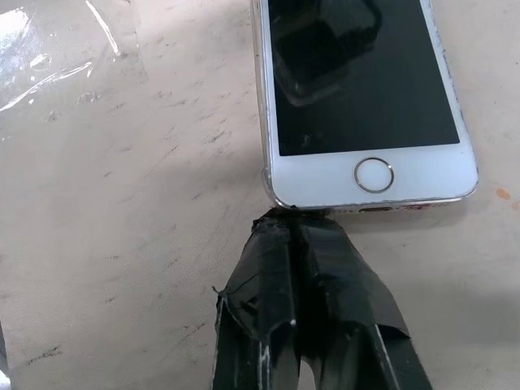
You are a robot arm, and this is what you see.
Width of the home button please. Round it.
1cm
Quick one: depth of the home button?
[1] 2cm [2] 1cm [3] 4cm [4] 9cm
[4]
